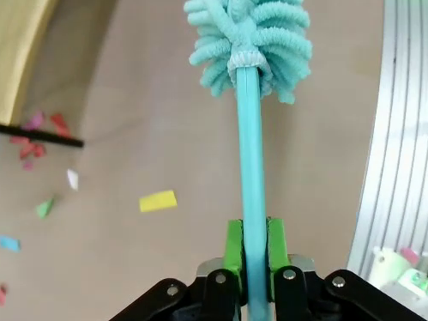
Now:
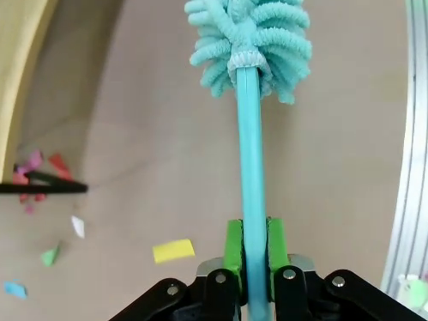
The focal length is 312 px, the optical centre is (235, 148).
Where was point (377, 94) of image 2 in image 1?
[350, 67]
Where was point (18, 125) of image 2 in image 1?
[27, 77]
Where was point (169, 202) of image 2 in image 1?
[156, 156]
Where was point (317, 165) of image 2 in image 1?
[291, 127]
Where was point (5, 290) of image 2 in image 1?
[0, 245]
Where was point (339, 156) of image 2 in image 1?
[311, 120]
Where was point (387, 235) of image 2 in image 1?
[356, 196]
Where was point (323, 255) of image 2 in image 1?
[295, 211]
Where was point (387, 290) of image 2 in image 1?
[362, 261]
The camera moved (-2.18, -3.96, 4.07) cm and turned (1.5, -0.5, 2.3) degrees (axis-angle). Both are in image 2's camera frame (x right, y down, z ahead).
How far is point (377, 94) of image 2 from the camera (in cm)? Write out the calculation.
Same point in image 1: (350, 67)
Lens distortion: too large to triangulate
Depth ≈ 36.0 cm
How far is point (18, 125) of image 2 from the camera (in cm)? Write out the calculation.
Same point in image 1: (27, 77)
Lens distortion: too large to triangulate
Depth ≈ 24.3 cm
